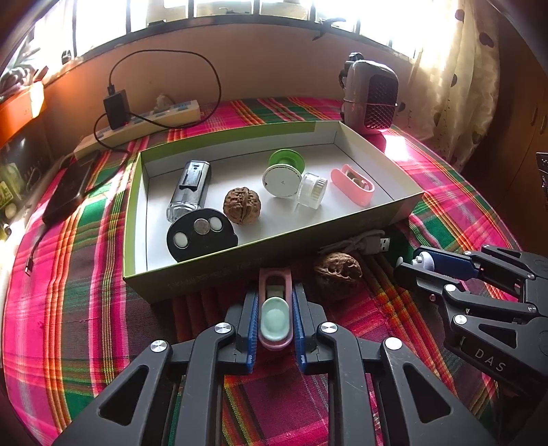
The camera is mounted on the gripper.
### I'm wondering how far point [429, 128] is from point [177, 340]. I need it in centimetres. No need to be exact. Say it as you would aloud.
eighty-two centimetres

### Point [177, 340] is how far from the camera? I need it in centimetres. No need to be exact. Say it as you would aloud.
ten centimetres

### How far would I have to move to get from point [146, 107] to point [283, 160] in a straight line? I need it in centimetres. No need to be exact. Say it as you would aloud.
thirty-nine centimetres

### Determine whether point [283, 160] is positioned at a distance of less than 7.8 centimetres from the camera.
no

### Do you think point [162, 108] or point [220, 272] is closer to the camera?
point [220, 272]

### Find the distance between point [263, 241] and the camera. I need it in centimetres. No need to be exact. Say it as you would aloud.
eleven centimetres

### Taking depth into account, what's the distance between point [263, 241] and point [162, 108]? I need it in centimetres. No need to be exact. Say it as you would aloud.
thirty-six centimetres

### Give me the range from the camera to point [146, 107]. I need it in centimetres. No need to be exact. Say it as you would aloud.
thirty-four centimetres

